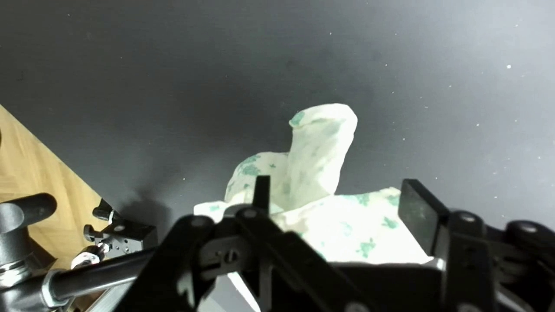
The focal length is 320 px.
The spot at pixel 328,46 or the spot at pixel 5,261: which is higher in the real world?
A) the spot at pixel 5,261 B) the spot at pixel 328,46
A

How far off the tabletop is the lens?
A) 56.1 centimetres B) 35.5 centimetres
B

